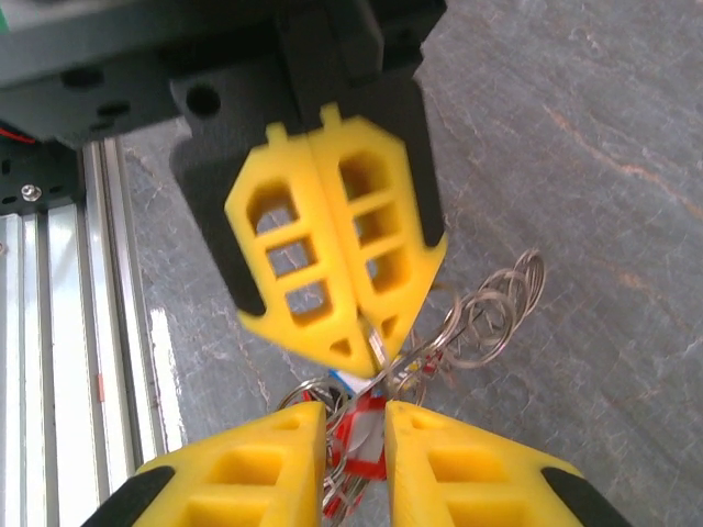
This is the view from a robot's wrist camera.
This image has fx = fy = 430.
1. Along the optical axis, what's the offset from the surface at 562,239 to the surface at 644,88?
~8.0 cm.
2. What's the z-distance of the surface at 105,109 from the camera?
~8.6 cm.
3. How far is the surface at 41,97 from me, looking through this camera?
~7.4 cm.
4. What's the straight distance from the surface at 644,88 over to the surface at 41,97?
~51.5 cm.
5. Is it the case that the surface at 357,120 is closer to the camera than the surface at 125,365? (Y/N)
Y.
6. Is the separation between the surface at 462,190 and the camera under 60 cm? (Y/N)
Y.
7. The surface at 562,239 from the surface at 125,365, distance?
~34.4 cm.
